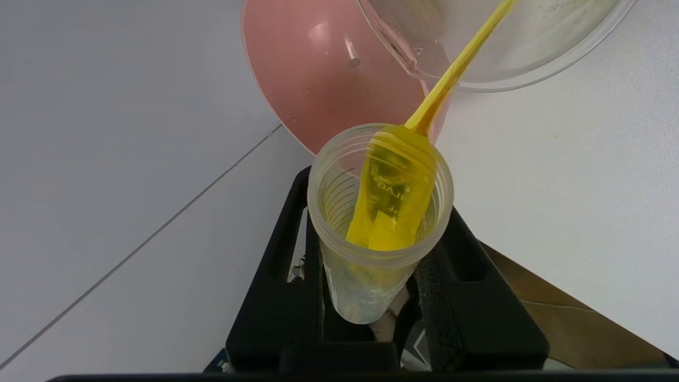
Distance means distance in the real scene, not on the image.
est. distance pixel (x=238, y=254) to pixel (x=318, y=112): 312 mm
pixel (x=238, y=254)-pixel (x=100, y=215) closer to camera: pixel (x=100, y=215)
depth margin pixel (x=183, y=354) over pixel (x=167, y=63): 222 mm
